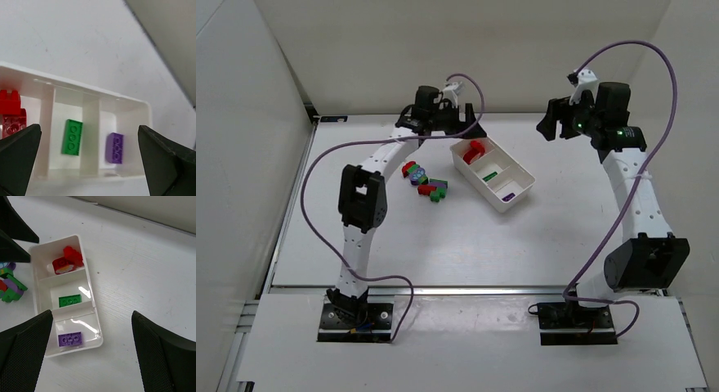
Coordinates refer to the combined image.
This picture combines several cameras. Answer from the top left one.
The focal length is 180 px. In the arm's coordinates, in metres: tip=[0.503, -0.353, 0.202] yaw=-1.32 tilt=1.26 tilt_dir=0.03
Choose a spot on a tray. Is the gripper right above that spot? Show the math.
Tray: at (66, 83)
Going straight down, the gripper lands at: (28, 145)
Offset right in the picture: about 0.018 m
Offset up in the picture: about 0.084 m
Picture right, in the arm's axes = (cos(yaw), sin(yaw)) = (cos(-1.32), sin(-1.32)) = (0.248, -0.969)
Picture up, in the arm's axes = (-sin(yaw), cos(yaw)) = (0.969, 0.248)
Move = offset right * picture right + offset up * picture up = 0.018 * (0.248, -0.969) + 0.084 * (0.969, 0.248) = (0.086, 0.003) m
Target = tip + move = (0.503, -0.353) + (0.086, 0.003) = (0.589, -0.350) m
Length of the move = sqrt(0.086^2 + 0.003^2) = 0.086 m
Lined up (within 0.02 m)? 0.086 >= 0.02, so no
